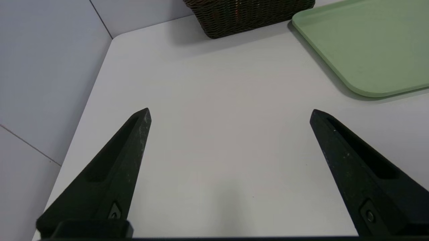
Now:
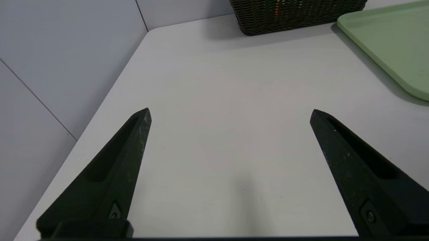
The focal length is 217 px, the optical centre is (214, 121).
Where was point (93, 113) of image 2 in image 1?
[69, 134]
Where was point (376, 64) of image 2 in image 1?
[326, 62]
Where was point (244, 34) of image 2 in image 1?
[209, 38]
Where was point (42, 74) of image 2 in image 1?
[12, 108]
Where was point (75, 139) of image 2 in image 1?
[58, 164]
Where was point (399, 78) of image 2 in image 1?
[343, 77]
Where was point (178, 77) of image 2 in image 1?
[150, 88]
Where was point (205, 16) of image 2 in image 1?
[167, 19]
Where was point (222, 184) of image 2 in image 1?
[203, 192]
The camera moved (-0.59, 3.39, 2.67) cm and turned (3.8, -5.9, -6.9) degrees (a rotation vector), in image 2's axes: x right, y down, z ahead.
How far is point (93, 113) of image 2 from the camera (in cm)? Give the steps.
Same point in image 1: (69, 134)
Lens distortion: small
Corrected for the turn = (69, 134) rotated by (-3.8, 5.9, 6.9) degrees = (98, 132)
Disparity in y = 132 − 113 = 19 px
Pixels from centre = 132 − 121 = 11 px
Depth = (focal length × move down − pixels from centre × move ahead) / disparity = (217 × 3.39 − 11 × 2.67) / 19 = (735.63 − 29.37) / 19 = 706.26 / 19 = 37.2 cm
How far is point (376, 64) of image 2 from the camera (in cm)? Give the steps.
Same point in image 1: (326, 62)
Lens distortion: small
Corrected for the turn = (326, 62) rotated by (-3.8, 5.9, 6.9) degrees = (360, 90)
Disparity in y = 90 − 64 = 26 px
Pixels from centre = 90 − 121 = -31 px
Depth = (focal length × move down − pixels from centre × move ahead) / disparity = (217 × 3.39 − (-31) × 2.67) / 26 = (735.63 − (-82.77)) / 26 = 818.4 / 26 = 31.5 cm
